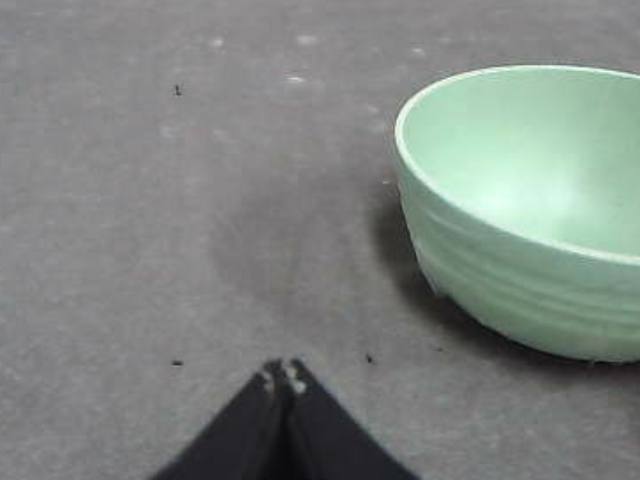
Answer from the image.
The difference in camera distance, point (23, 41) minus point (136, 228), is 18.6 cm.
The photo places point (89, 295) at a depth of 33.1 cm.
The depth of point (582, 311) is 26.2 cm.
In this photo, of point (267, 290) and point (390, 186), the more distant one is point (390, 186).
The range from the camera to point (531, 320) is 27.9 cm.
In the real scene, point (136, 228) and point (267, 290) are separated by 7.6 cm, point to point.
